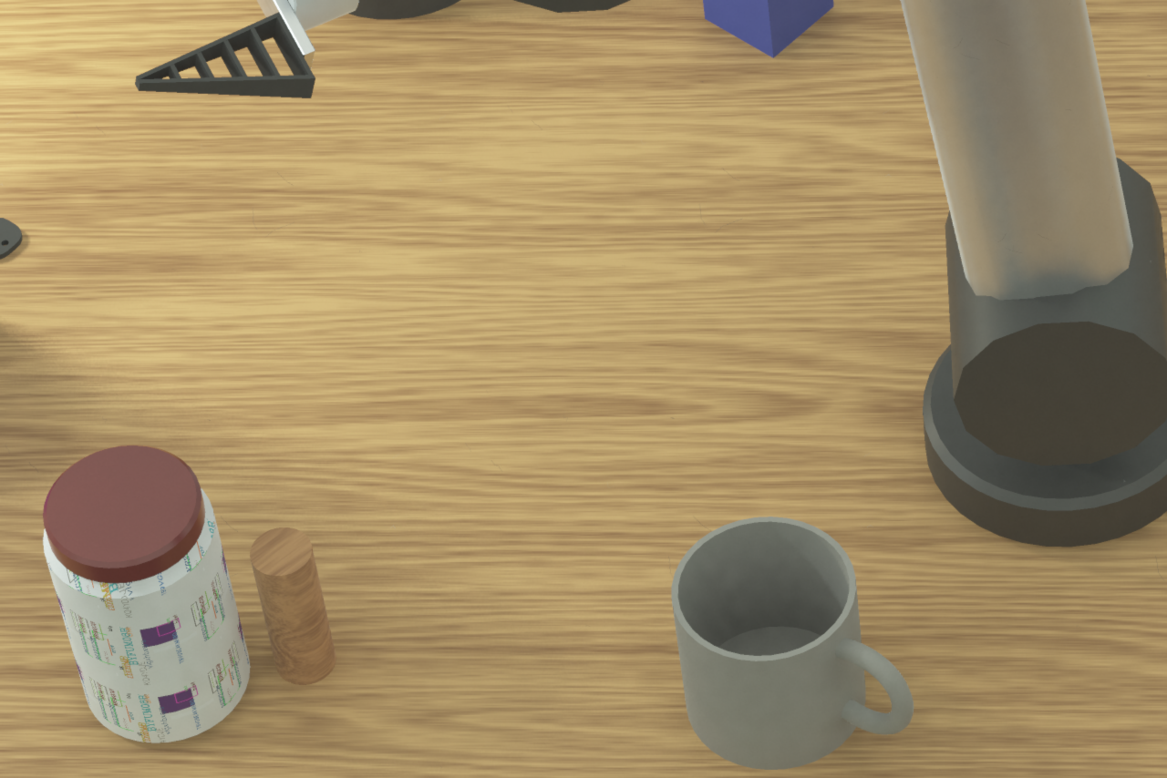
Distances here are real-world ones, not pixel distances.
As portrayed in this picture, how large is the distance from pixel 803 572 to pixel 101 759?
342 mm

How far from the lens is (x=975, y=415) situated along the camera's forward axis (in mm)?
2269

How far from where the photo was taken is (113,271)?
250.8 cm

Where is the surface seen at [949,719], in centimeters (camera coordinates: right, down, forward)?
(17.0, 15.3, 226.7)

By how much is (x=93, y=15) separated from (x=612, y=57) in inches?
11.29

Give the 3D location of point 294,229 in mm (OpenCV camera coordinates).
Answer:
(-148, -82, 2515)

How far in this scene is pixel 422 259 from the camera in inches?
98.11

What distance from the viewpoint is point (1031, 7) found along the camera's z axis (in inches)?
82.70

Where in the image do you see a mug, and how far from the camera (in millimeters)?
(777, 646), 2300 millimeters

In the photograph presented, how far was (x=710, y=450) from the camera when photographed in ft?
7.837

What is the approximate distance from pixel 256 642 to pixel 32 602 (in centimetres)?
11.6

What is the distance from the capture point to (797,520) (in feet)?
7.375

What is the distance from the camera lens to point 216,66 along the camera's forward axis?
2599 mm

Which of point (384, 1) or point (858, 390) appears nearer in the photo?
point (858, 390)

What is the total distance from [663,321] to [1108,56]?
285mm

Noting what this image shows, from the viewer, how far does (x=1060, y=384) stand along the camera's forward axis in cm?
225.2

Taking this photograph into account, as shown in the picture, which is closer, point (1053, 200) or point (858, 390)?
point (1053, 200)

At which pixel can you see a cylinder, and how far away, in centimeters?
(293, 605), 227.3 centimeters

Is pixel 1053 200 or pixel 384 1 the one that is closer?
pixel 1053 200
